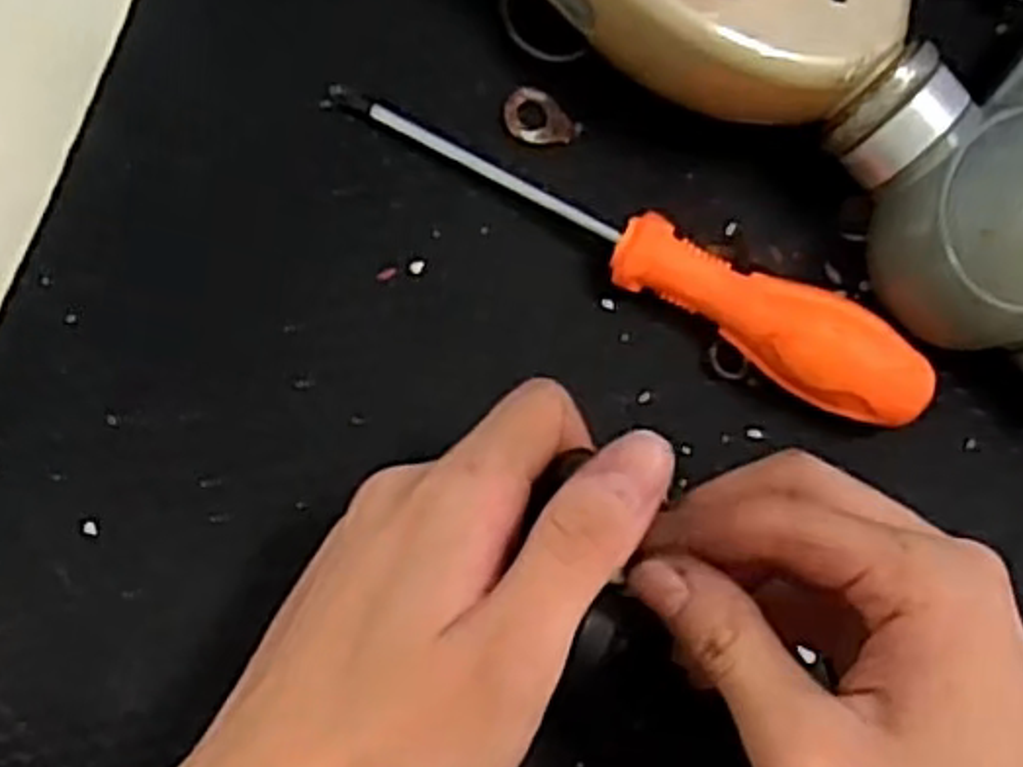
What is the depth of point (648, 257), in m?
0.328
